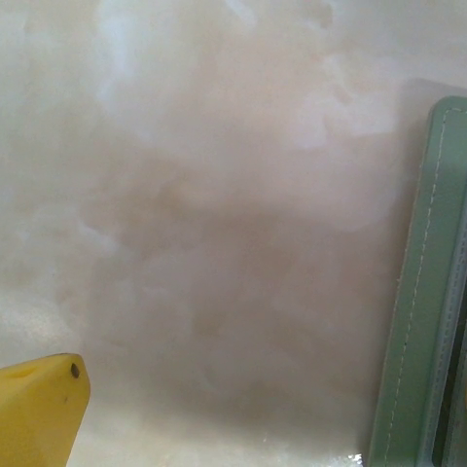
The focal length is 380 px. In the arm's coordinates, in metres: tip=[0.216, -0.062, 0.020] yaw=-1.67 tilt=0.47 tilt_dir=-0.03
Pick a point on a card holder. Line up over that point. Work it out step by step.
Card holder: pixel (426, 292)
Spot straight below the gripper: (278, 361)
Error right in the image ≈ 0.039 m
Error up in the image ≈ 0.021 m
Image right, in the arm's axes = (cos(yaw), sin(yaw)) = (cos(-1.67), sin(-1.67)) = (-0.099, -0.995)
Image up, in the arm's axes = (-sin(yaw), cos(yaw)) = (0.995, -0.099)
Move = error right * image right + error up * image up = 0.039 * (-0.099, -0.995) + 0.021 * (0.995, -0.099) = (0.017, -0.041) m
Goal = tip + move = (0.216, -0.062) + (0.017, -0.041) = (0.233, -0.103) m
Distance to move = sqrt(0.017^2 + (-0.041)^2) = 0.044 m
Already lined up (within 0.02 m)? 0.044 >= 0.02, so no
